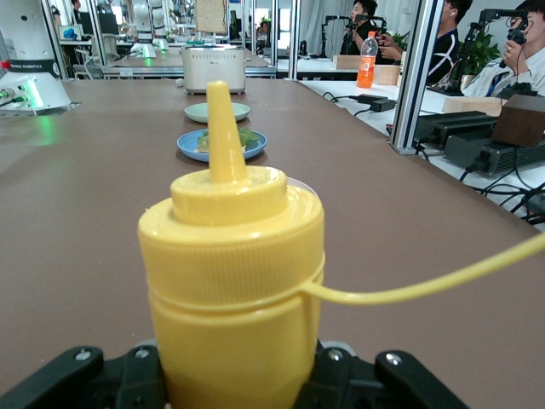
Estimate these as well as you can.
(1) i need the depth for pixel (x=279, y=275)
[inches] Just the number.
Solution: 4.0
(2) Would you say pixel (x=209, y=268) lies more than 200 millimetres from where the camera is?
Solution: No
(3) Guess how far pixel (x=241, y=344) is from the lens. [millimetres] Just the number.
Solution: 103
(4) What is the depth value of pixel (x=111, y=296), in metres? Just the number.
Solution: 0.340
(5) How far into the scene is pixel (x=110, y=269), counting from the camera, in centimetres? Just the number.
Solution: 37.7
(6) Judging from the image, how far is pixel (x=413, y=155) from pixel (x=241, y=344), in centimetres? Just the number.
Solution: 74.8
